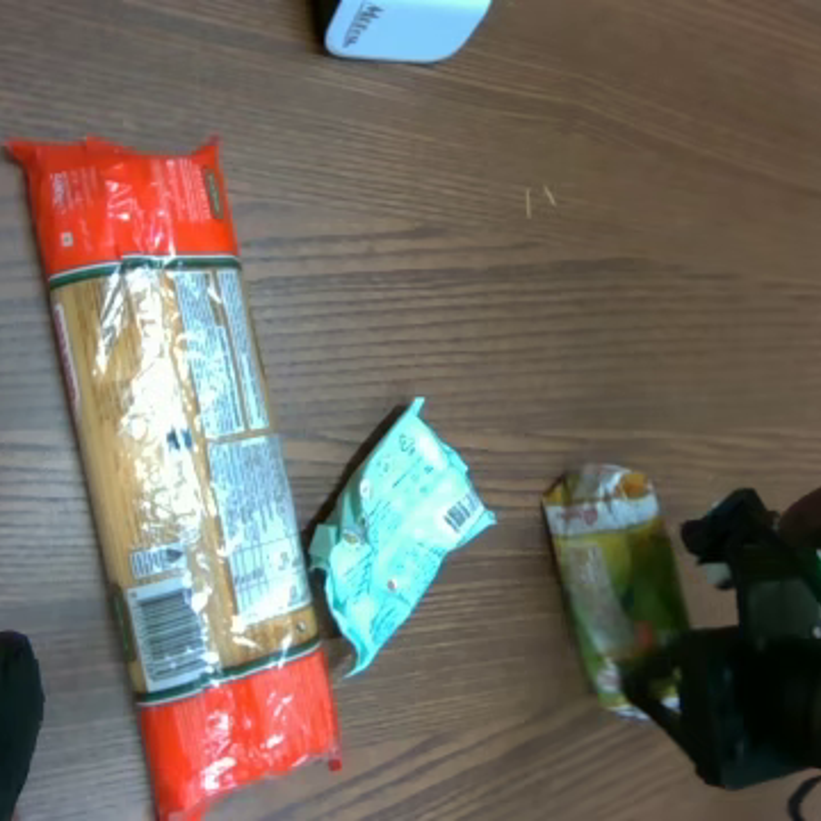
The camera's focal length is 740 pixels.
> In a coordinate system for this image where y increases upward, would the teal packet at x=407, y=516 get a higher y value than the white barcode scanner?
[A] no
[B] yes
[A] no
> If you scatter-plot the objects' pixel coordinates on matplotlib's default y-up axes without inverting them, which of the white barcode scanner or the teal packet at x=407, y=516 is plotted higher?
[A] the white barcode scanner
[B] the teal packet
[B] the teal packet
